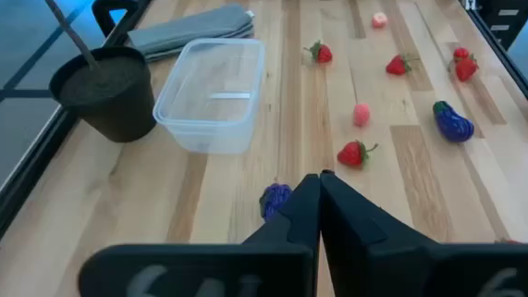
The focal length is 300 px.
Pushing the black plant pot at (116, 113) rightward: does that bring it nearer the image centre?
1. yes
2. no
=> 1. yes
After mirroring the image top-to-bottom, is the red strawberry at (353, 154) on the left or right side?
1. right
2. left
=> 1. right
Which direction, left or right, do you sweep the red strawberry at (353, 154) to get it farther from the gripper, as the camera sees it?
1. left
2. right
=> 2. right
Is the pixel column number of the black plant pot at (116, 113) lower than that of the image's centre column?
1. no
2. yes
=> 2. yes
